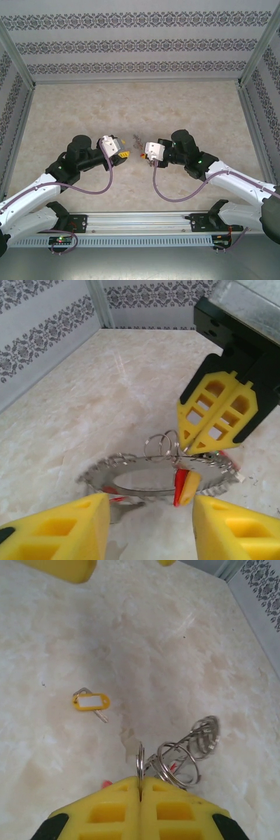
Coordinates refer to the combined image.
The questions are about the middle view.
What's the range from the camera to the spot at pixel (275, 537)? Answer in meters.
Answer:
0.059 m.
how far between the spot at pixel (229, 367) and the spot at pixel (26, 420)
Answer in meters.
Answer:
0.490 m.
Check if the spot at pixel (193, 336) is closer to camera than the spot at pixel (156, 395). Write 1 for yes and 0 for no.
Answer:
0
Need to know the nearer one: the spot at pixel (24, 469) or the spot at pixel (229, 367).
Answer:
The spot at pixel (229, 367).
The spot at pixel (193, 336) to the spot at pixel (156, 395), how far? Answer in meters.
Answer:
0.255 m.
